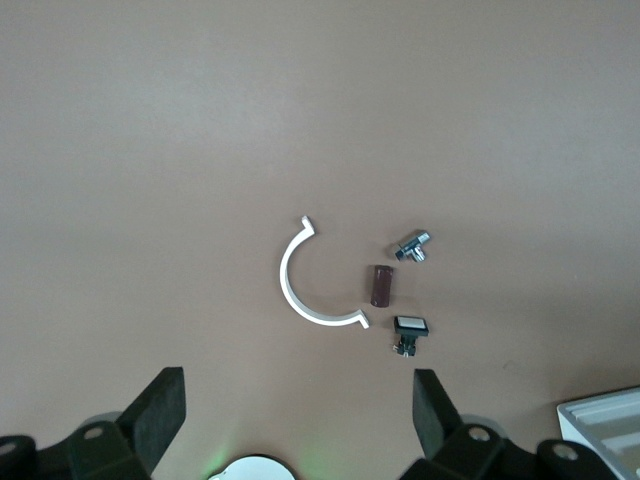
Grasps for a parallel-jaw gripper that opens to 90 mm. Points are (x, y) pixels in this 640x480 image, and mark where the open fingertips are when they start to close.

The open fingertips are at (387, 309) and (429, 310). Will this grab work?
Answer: No

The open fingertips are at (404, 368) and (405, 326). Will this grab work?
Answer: No

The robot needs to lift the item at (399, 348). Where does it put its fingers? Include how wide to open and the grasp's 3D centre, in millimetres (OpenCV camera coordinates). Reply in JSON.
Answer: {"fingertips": [[392, 334], [430, 333]], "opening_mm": 61, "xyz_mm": [143, 145, 626]}

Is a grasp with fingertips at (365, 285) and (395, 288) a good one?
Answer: Yes

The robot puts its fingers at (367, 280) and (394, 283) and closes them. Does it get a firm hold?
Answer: Yes

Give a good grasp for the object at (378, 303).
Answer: [[366, 282], [395, 285]]

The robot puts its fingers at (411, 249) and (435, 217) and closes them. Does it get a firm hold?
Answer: No

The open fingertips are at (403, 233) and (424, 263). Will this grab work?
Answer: Yes

